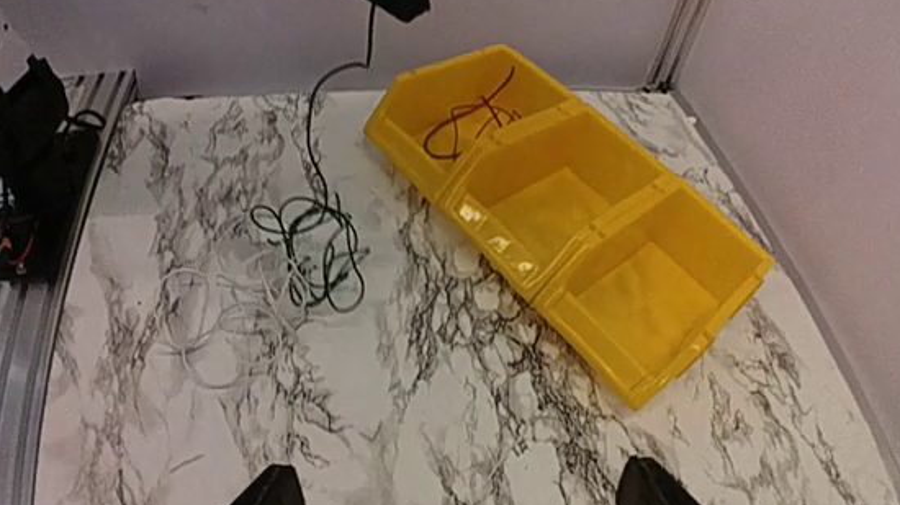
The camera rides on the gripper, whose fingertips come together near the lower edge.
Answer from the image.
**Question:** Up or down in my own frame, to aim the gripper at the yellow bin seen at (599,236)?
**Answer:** It's down in the gripper's frame.

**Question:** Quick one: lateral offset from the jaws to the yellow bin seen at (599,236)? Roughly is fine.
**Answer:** 11 cm right.

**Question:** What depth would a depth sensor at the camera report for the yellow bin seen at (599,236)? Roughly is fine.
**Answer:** Maybe 42 cm.

